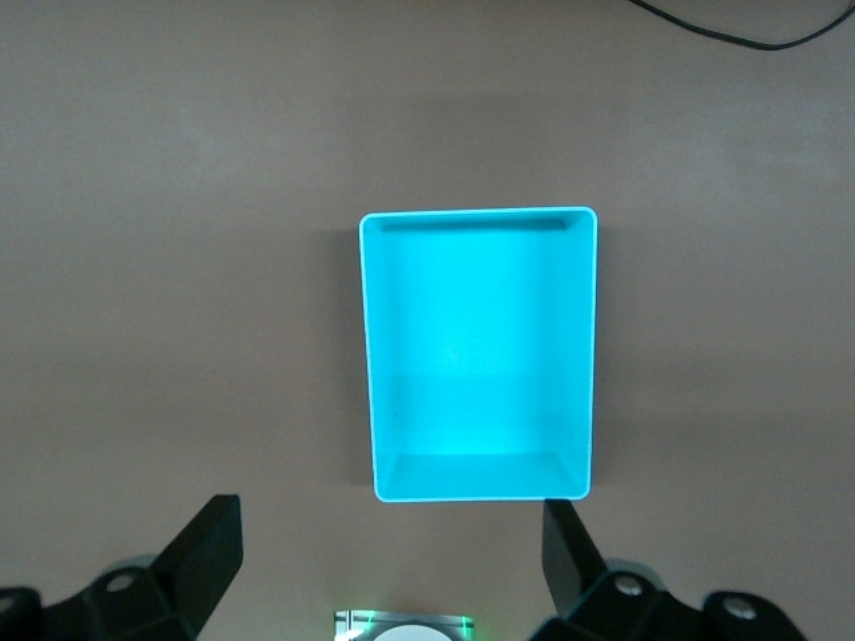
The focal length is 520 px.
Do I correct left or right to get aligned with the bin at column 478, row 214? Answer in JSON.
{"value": "right"}
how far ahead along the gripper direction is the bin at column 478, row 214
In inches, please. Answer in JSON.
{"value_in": 15.0}
